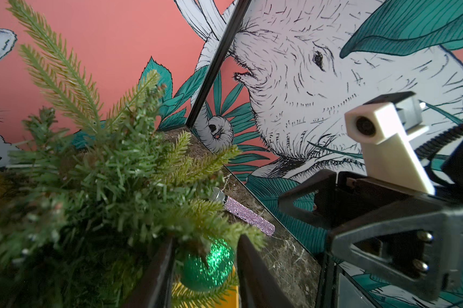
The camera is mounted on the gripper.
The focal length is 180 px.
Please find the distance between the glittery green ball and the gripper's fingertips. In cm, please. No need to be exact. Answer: The glittery green ball is located 7 centimetres from the end effector's fingertips.
